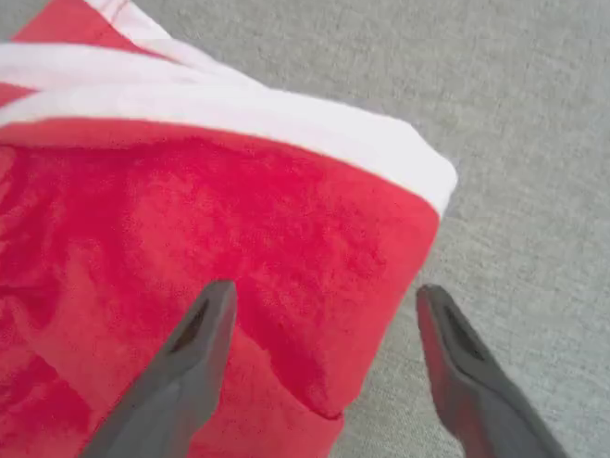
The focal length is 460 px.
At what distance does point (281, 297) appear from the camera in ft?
0.508

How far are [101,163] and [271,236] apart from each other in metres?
0.065

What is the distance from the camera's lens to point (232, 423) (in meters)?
0.148

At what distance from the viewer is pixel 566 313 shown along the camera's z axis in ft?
0.519

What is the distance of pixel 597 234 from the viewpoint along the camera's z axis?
0.537ft

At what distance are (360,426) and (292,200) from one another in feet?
0.259

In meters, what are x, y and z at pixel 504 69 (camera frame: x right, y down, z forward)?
(0.075, -0.060, 0.173)

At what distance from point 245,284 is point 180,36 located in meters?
0.093

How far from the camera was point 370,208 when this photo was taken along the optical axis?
15.3cm

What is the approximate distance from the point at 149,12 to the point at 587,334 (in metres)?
0.194

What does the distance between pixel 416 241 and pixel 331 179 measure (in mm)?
35

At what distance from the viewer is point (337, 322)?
151 mm

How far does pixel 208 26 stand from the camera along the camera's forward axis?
0.555 ft

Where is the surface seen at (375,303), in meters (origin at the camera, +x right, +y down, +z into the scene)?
(0.024, 0.025, 0.151)

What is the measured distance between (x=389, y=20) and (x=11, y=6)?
0.450 feet

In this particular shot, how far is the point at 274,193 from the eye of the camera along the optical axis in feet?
0.519

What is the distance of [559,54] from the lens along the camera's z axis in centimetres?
17.5

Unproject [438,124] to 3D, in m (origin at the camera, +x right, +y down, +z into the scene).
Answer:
(0.048, -0.038, 0.167)
